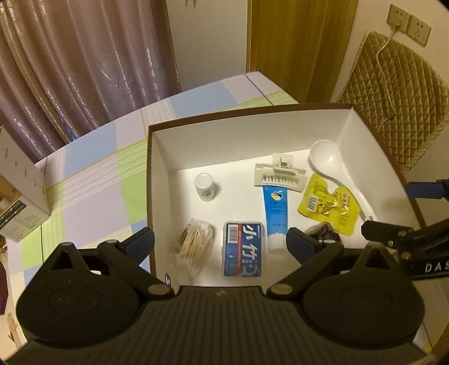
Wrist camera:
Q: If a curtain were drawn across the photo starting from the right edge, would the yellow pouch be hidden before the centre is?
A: yes
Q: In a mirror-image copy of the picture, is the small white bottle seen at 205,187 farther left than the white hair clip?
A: no
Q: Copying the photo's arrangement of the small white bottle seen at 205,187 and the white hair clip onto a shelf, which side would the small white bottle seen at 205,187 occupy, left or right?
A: left
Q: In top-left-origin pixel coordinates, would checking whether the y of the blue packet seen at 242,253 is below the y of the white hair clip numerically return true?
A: no
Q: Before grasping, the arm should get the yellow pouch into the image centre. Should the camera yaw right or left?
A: right
